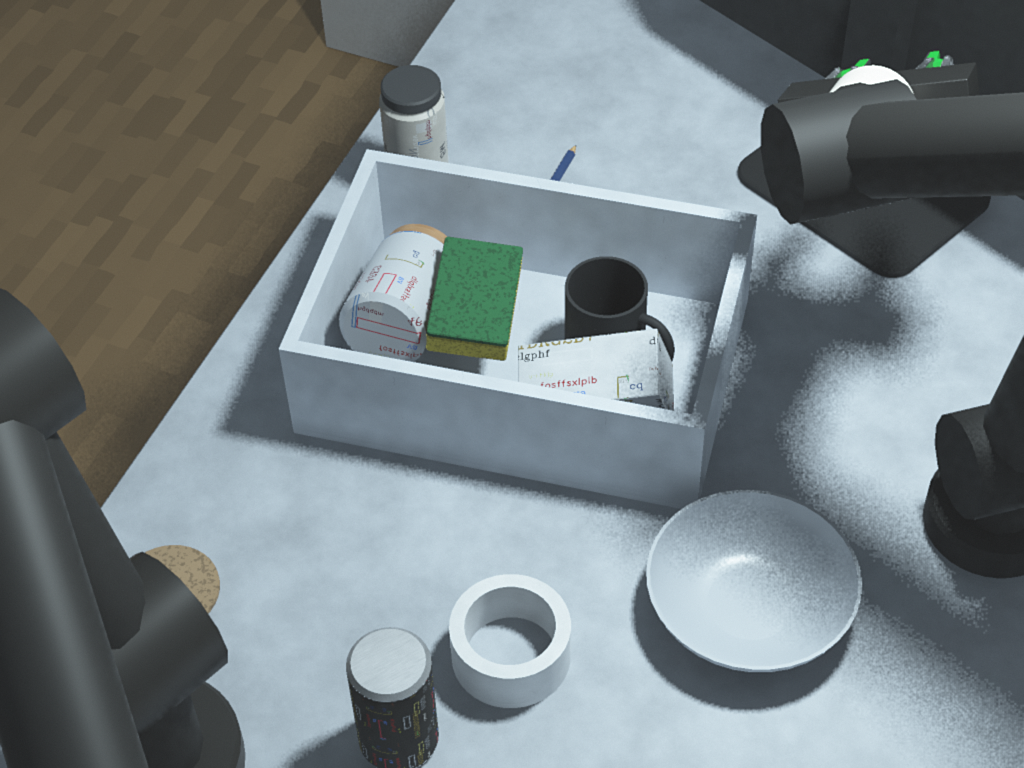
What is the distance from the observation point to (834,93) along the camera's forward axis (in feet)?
4.593

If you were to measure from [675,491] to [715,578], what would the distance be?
87 mm

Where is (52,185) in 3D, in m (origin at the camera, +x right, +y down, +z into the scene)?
(-0.765, -0.331, 3.124)

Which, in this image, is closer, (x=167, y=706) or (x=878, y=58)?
(x=167, y=706)

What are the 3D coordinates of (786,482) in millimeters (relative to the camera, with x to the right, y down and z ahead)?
(248, 89, 1694)

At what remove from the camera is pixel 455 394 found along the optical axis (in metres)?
1.634

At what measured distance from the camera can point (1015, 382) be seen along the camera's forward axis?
57.44 inches

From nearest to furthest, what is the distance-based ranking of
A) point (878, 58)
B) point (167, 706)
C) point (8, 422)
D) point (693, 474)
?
point (8, 422) → point (167, 706) → point (693, 474) → point (878, 58)

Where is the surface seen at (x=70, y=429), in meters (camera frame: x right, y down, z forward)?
(-0.658, 0.068, 2.795)

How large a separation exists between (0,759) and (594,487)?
55.8 cm

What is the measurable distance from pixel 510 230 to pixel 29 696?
2.594 feet

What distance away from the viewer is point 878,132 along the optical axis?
4.421 ft

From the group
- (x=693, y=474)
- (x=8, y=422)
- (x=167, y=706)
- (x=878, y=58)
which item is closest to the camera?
(x=8, y=422)

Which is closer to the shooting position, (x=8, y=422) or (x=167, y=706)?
(x=8, y=422)

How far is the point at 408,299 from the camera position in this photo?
5.532 ft

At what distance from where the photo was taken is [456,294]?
169.4 cm

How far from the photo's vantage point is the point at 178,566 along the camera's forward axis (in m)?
1.645

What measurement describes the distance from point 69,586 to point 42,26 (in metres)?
2.373

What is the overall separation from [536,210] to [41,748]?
80.1cm

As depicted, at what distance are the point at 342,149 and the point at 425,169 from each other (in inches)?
55.26

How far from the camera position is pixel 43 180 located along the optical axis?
10.276 ft

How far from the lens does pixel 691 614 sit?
5.249 feet
